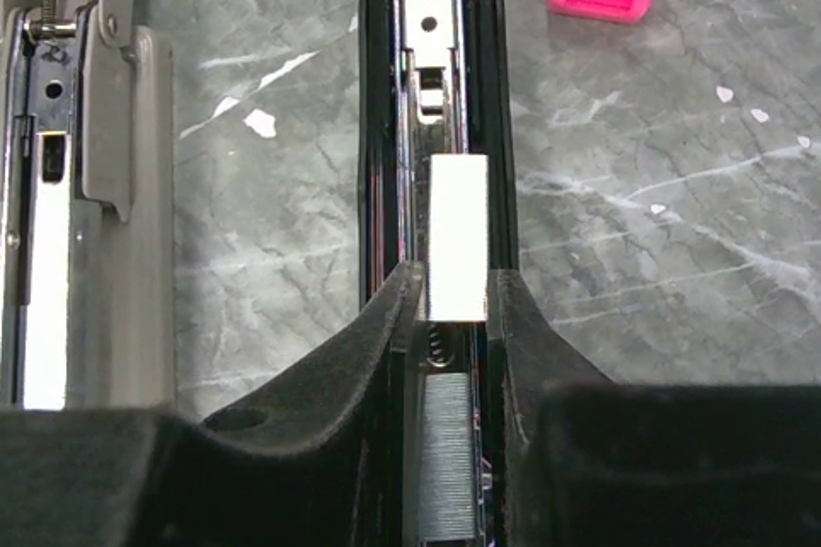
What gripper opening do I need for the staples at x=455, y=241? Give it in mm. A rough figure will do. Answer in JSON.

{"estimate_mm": 12}

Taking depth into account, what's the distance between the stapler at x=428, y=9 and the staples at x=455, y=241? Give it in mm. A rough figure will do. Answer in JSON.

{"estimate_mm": 56}

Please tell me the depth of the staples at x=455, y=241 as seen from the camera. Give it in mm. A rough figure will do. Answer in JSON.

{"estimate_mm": 147}

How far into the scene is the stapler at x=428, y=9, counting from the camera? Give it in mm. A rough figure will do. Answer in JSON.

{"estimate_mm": 168}

